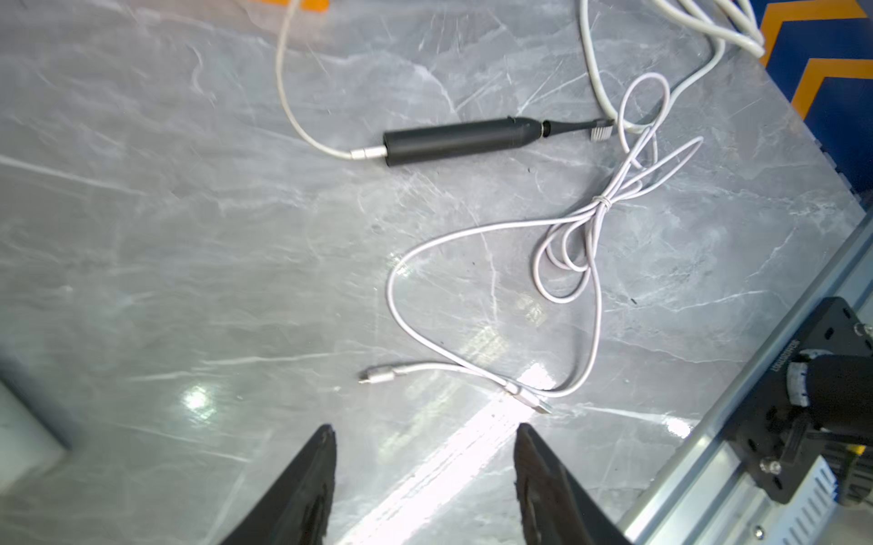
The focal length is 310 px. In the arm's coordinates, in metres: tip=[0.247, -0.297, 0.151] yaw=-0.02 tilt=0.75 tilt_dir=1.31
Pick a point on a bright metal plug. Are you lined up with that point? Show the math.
Bright metal plug: at (378, 377)
Spot straight below the gripper: (387, 391)
Gap right in the picture ≈ -0.008 m
Gap up in the picture ≈ 0.009 m
Picture right, in the arm's axes = (cos(yaw), sin(yaw)) = (cos(-0.02), sin(-0.02)) = (1.000, -0.020)
Picture up, in the arm's axes = (-sin(yaw), cos(yaw)) = (0.020, 1.000)
Move = gap right × picture right + gap up × picture up = -0.008 × (1.000, -0.020) + 0.009 × (0.020, 1.000) = (-0.008, 0.009) m
Goal = tip + move = (0.247, -0.297) + (-0.008, 0.009) = (0.239, -0.288) m
Length of the move = √((-0.008)² + 0.009²) = 0.012 m
Lined up (within 0.02 m)? 0.012 < 0.02, so yes
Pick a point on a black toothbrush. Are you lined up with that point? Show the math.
Black toothbrush: at (454, 139)
Spot straight below the gripper: (387, 391)
Gap right in the picture ≈ 0.043 m
Gap up in the picture ≈ 0.178 m
Picture right, in the arm's axes = (cos(yaw), sin(yaw)) = (cos(-0.02), sin(-0.02)) = (1.000, -0.020)
Picture up, in the arm's axes = (-sin(yaw), cos(yaw)) = (0.020, 1.000)
Move = gap right × picture right + gap up × picture up = 0.043 × (1.000, -0.020) + 0.178 × (0.020, 1.000) = (0.047, 0.177) m
Goal = tip + move = (0.247, -0.297) + (0.047, 0.177) = (0.294, -0.120) m
Length of the move = √(0.047² + 0.177²) = 0.183 m
Lined up (within 0.02 m)? 0.183 ≥ 0.02, so no
